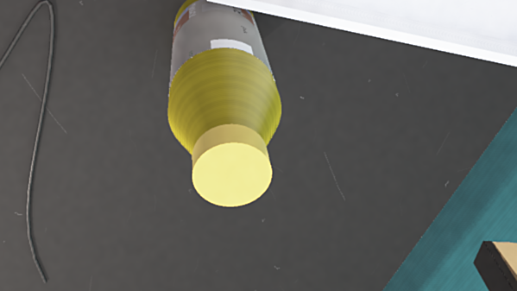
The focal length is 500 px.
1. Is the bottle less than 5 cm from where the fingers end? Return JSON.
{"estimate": false}
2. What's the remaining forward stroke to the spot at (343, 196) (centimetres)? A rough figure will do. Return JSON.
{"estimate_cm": 23}
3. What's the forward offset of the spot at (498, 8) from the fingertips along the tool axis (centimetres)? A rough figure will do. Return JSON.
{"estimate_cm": 24}
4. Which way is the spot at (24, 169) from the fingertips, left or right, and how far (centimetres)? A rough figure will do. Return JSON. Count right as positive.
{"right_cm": -14}
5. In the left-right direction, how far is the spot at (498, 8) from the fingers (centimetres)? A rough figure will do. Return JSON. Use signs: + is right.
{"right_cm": 18}
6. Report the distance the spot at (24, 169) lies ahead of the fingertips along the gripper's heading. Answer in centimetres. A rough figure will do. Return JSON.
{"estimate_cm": 22}
